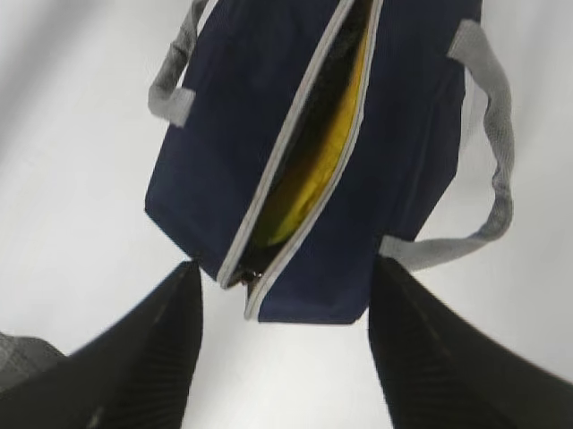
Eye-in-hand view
Gripper-to-zipper at (341, 12) alignment offset, please. (in centimetres)
3.2 right, 6.6 up

What depth would a depth sensor at the camera report for the zipper at (341, 12)? (in centimetres) Leave out the unit.
22.8

